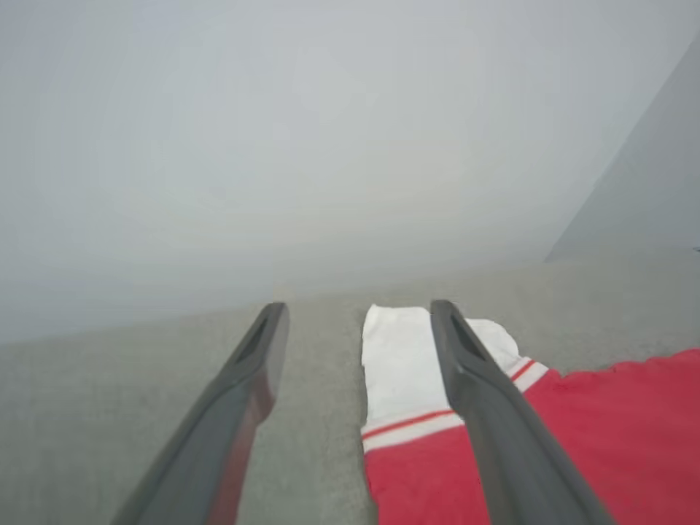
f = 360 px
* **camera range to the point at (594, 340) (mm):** 343
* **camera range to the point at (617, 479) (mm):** 240
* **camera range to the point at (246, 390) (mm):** 75
